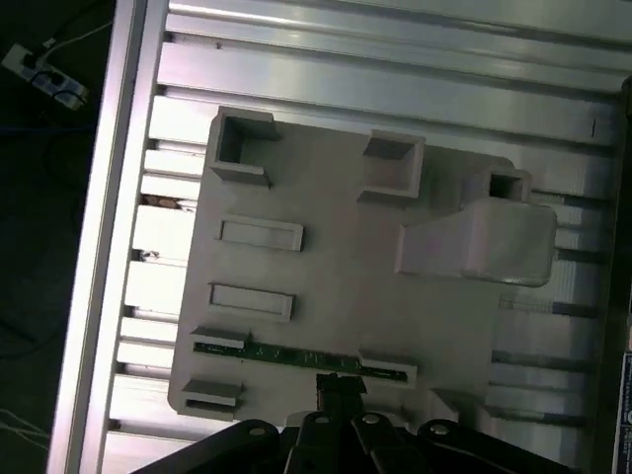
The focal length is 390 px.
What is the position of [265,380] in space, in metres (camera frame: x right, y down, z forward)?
(-0.033, 0.094, 0.266)

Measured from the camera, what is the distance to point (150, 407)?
27.1 cm

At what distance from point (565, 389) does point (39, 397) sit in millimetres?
1273

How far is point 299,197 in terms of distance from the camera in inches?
10.62

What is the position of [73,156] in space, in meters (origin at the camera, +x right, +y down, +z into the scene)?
(-0.675, -0.242, 1.086)

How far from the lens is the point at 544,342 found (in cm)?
27.8

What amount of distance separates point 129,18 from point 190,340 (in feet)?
0.760

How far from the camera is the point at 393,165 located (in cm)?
27.1

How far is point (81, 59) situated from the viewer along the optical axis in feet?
3.627

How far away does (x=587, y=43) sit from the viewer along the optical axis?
286 millimetres

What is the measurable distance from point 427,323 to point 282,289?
10.2cm

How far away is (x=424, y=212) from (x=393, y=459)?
0.668 feet

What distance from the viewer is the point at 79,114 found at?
1.088 meters

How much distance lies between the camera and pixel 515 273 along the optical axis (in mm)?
132

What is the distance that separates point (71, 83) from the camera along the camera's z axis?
3.544 ft

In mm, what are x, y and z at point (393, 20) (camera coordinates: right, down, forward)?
(58, -163, 284)

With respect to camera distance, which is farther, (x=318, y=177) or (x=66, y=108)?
(x=66, y=108)

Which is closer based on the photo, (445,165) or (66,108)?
(445,165)

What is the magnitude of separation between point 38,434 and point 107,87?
1.198 metres

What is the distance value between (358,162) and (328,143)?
0.025 metres
